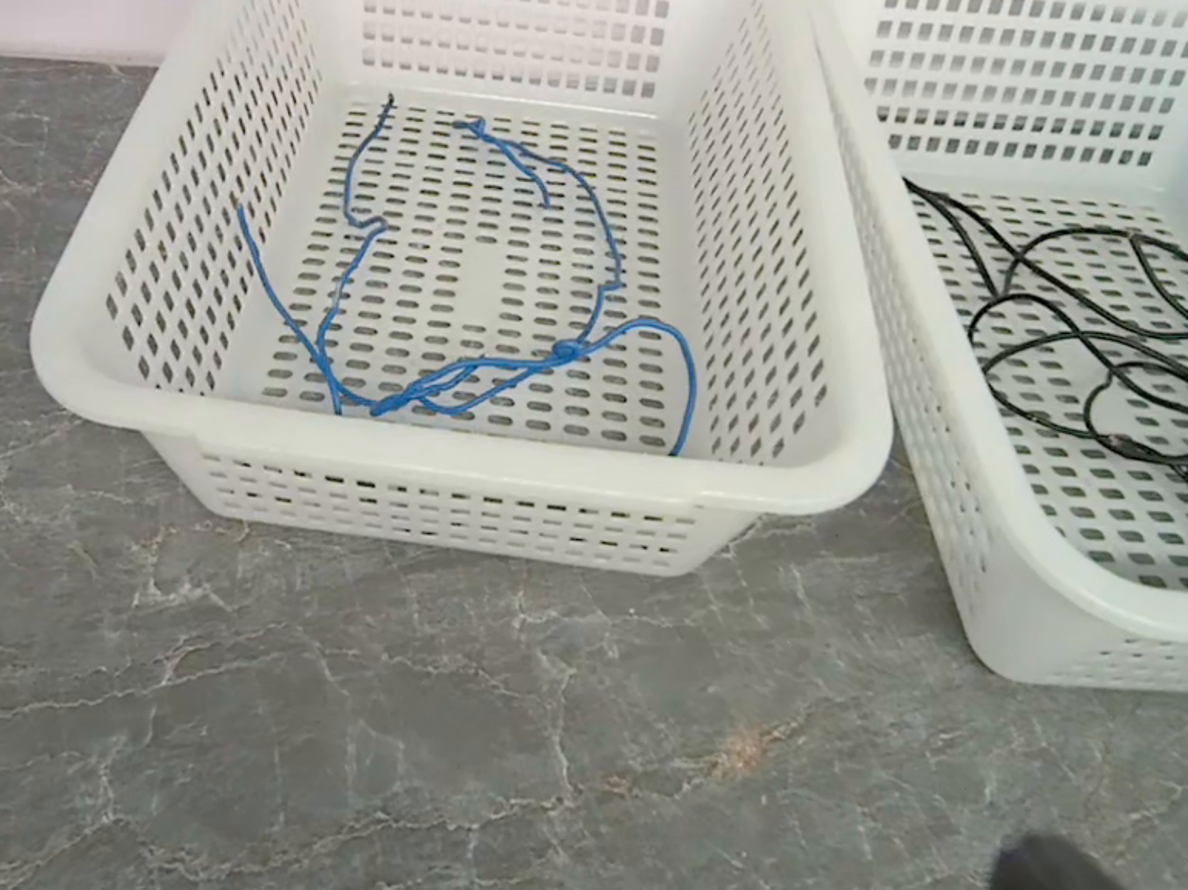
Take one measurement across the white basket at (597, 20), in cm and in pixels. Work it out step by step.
Actual size ≈ 26.6 cm
Edge pixels: (107, 166), (859, 266)
Size in the image = √((859 − 107)² + (266 − 166)²) = 759 px
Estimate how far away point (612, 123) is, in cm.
57.4
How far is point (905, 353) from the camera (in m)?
0.37
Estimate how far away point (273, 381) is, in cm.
44.1
